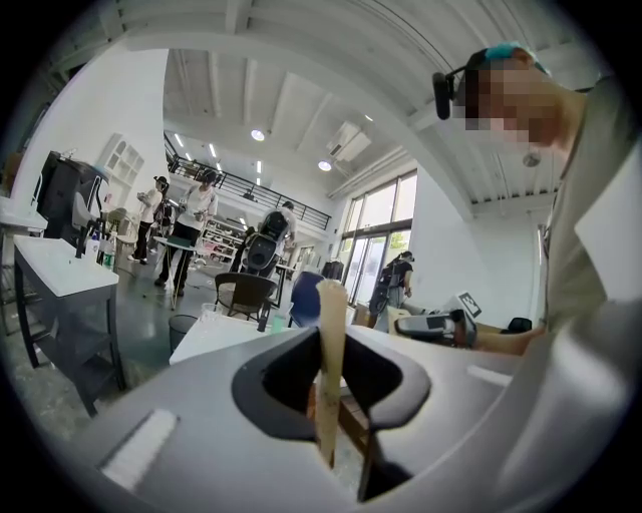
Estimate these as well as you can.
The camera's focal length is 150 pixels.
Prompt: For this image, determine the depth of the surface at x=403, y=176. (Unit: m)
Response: 3.94 m

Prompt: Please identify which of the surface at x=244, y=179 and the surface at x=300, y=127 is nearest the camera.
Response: the surface at x=300, y=127

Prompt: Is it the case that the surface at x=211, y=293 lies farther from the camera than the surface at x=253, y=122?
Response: no

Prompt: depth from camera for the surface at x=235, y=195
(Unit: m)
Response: 4.93 m

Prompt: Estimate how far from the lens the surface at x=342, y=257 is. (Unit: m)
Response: 5.71 m

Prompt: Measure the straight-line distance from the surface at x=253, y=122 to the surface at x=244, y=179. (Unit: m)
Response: 2.30 m

